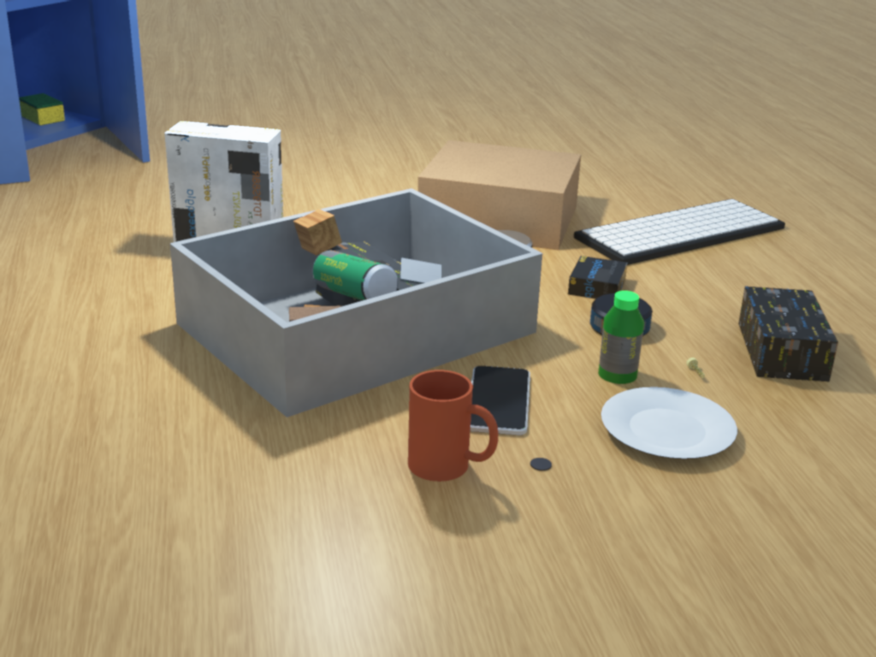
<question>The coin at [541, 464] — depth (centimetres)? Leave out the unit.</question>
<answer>127</answer>
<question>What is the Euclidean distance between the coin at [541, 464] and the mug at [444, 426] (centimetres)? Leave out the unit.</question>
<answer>14</answer>
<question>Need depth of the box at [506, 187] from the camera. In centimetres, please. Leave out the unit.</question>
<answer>180</answer>
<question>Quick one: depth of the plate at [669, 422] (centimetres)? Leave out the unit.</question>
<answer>135</answer>
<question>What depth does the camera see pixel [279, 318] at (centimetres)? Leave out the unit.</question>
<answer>131</answer>
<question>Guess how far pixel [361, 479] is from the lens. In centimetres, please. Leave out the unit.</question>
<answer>123</answer>
